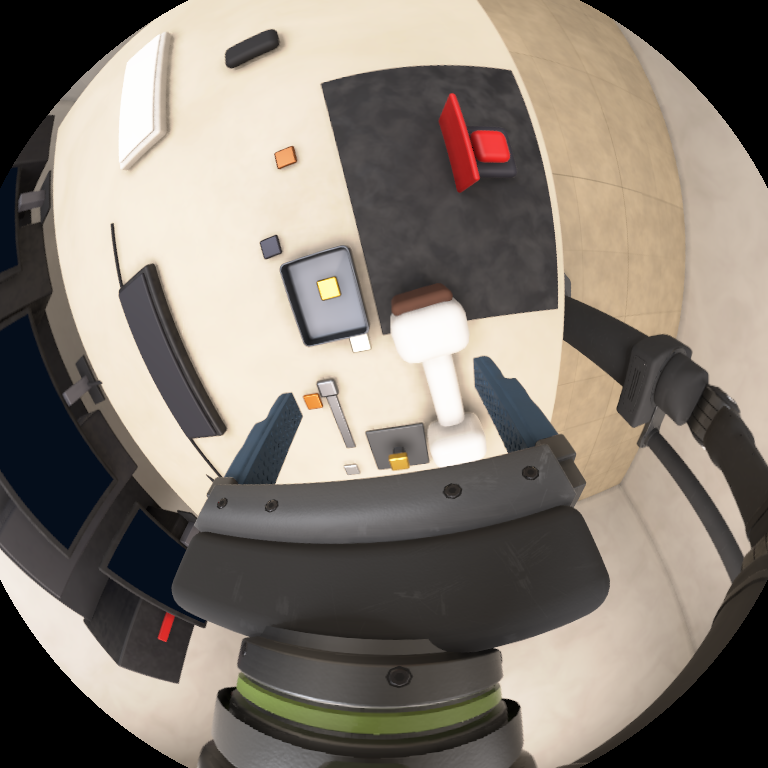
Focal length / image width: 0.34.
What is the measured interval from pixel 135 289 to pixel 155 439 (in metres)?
0.512

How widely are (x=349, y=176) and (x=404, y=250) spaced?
143mm

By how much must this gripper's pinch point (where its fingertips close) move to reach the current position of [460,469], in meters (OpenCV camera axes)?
(0.021, 0.019, -0.091)

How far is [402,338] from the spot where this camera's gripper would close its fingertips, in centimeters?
18.5

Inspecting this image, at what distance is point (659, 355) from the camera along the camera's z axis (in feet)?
1.113

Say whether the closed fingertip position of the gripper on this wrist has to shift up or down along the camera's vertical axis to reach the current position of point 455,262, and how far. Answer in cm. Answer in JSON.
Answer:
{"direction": "up", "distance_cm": 18.7}

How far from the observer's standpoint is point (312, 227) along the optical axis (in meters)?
0.334

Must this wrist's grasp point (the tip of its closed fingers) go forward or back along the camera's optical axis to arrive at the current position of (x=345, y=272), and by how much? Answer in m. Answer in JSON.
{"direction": "forward", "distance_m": 0.214}

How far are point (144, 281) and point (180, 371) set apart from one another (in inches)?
8.09

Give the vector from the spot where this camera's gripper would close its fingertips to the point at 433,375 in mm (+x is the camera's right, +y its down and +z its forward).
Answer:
(80, -17, 252)

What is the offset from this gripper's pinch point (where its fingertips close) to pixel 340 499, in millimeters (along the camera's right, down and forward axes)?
(-10, 27, -91)

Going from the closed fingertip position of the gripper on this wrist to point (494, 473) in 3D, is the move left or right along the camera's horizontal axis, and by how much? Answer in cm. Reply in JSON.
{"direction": "right", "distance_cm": 2.9}

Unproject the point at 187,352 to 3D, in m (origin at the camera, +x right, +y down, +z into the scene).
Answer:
(-0.420, -0.067, 0.442)

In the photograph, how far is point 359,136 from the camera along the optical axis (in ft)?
0.838

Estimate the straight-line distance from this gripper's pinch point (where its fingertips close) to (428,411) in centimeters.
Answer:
35.7

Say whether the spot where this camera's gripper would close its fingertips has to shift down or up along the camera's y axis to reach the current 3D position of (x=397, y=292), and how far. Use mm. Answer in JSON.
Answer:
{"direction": "up", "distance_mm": 143}

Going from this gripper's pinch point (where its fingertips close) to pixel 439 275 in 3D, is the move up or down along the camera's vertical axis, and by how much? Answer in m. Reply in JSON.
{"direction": "up", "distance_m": 0.168}

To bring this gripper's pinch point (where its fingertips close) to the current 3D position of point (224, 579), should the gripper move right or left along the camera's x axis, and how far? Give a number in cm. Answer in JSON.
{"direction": "left", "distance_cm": 3.8}

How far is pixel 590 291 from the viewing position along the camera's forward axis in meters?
1.042

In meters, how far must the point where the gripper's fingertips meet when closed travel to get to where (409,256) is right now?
0.279
